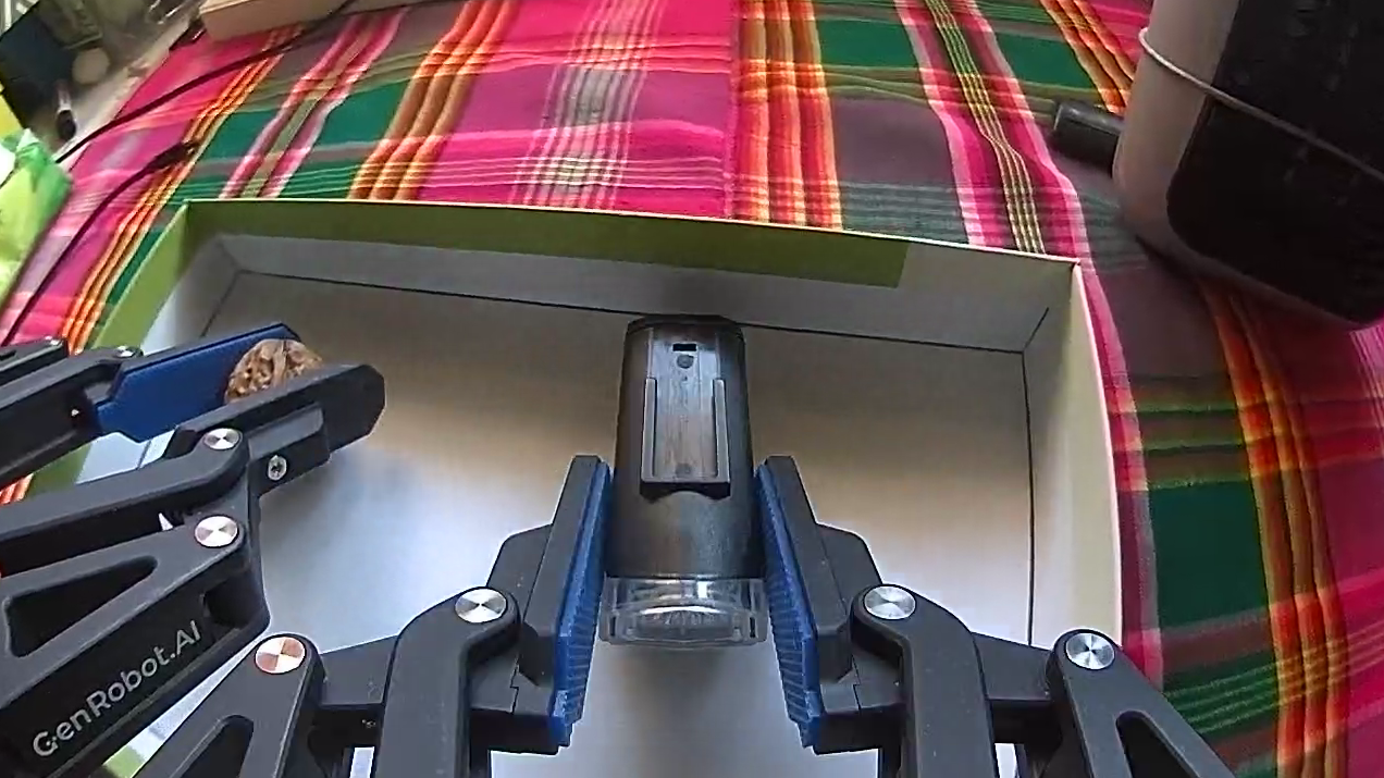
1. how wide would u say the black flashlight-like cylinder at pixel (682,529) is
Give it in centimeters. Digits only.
2.4
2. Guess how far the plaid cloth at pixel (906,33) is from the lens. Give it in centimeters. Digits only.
23.5
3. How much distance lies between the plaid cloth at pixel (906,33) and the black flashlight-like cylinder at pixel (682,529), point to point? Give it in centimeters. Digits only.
21.2
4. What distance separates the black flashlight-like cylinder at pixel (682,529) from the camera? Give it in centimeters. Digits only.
10.9
